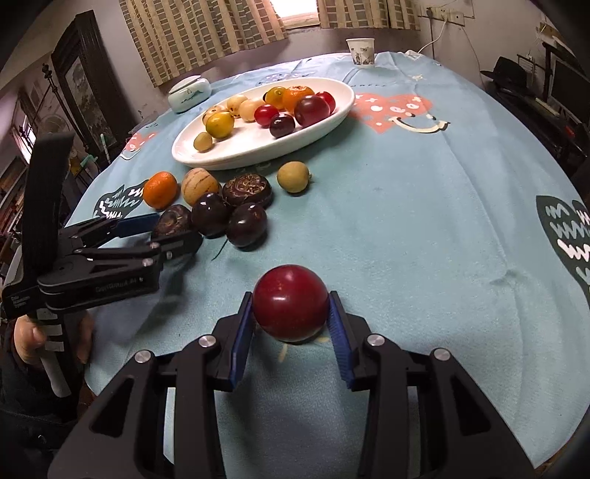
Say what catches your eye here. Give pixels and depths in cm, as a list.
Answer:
- red plum (290, 302): 9.8 cm

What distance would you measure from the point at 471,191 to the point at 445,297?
0.331 ft

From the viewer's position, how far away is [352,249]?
14.3 cm

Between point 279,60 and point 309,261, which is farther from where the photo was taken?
point 279,60

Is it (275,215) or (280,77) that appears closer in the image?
(275,215)

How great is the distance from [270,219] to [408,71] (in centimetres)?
48.3

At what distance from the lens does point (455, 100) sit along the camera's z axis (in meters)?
0.230

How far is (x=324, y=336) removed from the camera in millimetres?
114

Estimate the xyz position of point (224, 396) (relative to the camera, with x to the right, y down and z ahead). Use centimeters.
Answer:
(-3.8, 8.7, 10.1)

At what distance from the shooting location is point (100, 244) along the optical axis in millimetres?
153

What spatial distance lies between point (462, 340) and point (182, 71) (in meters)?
1.534

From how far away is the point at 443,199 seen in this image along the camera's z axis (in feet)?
0.478

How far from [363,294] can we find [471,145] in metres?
0.208

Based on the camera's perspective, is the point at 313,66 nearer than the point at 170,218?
No

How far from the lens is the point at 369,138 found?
21.7 cm

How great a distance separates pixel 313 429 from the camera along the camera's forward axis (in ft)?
0.268

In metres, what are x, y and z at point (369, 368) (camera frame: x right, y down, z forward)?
(0.027, 0.044, 0.066)

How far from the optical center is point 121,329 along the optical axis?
5.61 inches
